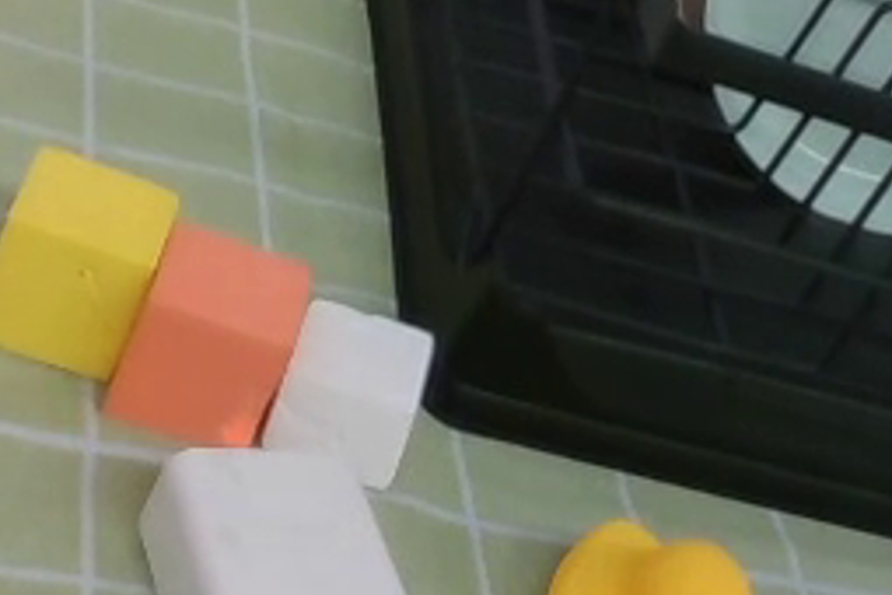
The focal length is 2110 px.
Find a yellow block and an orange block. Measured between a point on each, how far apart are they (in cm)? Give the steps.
Yellow block: pixel (85, 236), depth ≈ 49.3 cm
Orange block: pixel (218, 327), depth ≈ 49.1 cm
Offset across the image ≈ 3.8 cm
Depth offset = 49.3 - 49.1 = 0.2 cm
Total distance = √(offset across the image² + depth offset²) = √(3.8² + 0.2²) = 3.8 cm
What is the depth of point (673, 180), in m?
0.678
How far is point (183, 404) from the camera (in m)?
0.501
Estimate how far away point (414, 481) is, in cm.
53.4
